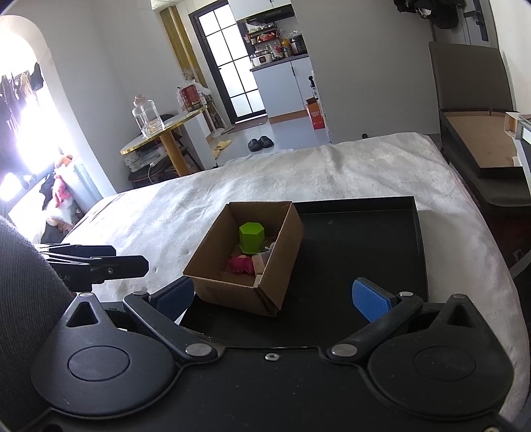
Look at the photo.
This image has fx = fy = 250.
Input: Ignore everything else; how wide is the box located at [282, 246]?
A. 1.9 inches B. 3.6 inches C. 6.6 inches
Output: C
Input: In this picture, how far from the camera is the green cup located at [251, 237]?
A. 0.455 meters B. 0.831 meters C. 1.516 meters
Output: A
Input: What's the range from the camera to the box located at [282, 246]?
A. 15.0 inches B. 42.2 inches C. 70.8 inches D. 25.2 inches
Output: A
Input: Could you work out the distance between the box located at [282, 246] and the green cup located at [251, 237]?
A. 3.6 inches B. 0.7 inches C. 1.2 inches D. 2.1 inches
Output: A
